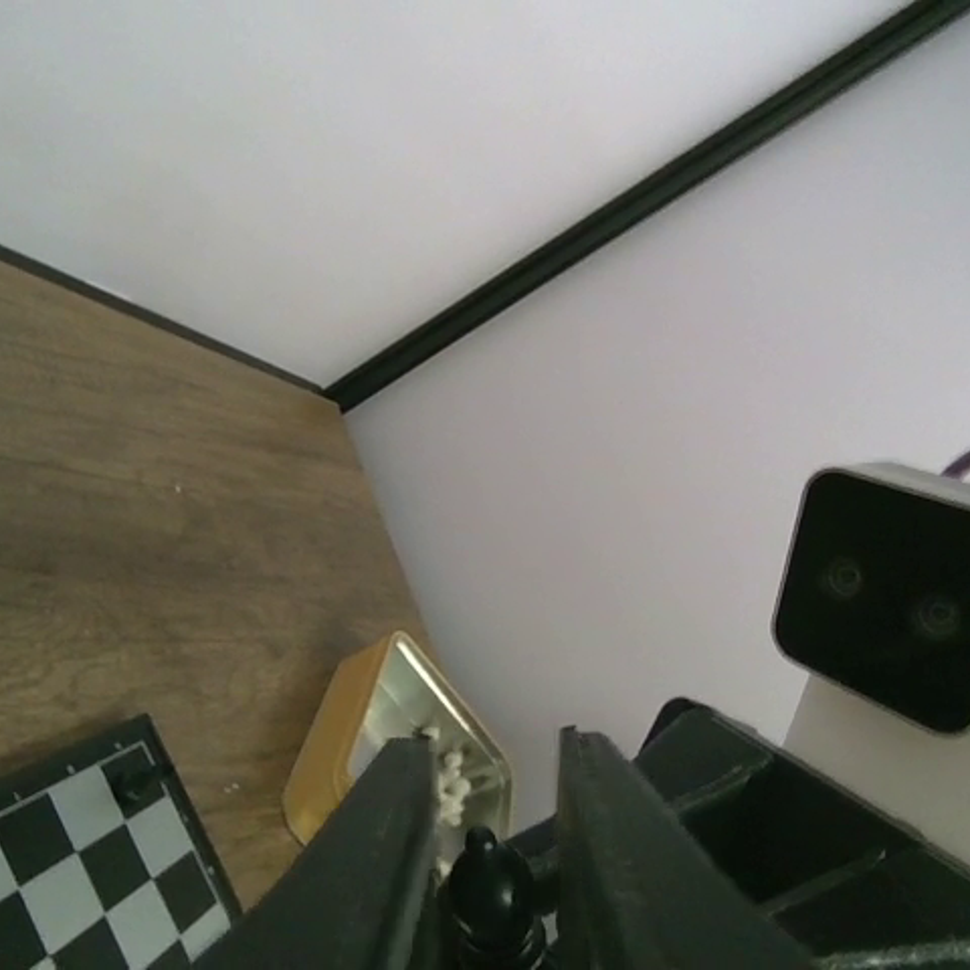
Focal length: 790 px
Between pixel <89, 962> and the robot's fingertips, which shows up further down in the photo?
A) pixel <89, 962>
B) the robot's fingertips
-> A
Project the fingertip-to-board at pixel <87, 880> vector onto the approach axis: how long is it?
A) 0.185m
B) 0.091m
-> A
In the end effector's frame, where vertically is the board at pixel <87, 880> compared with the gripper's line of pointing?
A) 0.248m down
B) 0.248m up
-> A
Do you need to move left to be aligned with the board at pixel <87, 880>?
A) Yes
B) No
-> A
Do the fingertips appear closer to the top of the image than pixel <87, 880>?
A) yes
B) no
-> A
